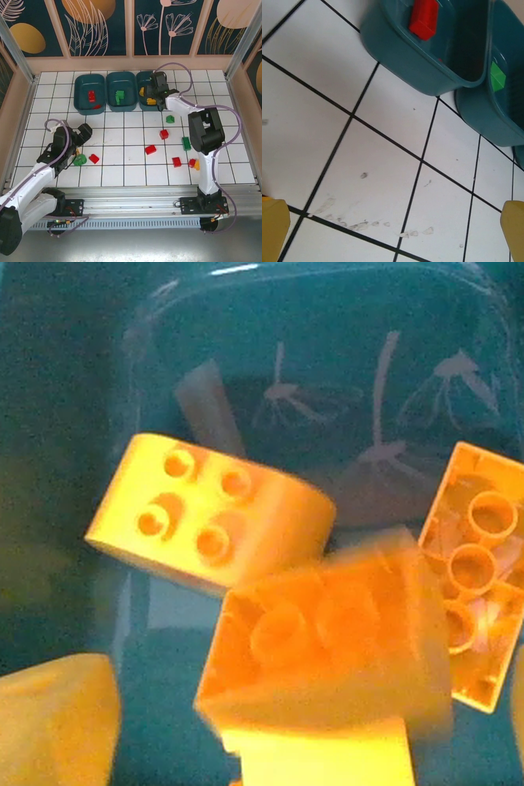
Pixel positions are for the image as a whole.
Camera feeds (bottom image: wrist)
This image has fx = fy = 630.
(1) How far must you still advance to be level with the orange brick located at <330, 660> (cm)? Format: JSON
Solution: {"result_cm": 2.3}
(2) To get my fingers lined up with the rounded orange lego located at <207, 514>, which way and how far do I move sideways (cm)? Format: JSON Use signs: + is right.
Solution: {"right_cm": -2.5}
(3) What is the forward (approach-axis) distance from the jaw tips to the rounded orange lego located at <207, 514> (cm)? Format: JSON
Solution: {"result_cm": 6.5}
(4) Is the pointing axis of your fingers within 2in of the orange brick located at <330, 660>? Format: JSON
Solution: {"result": true}
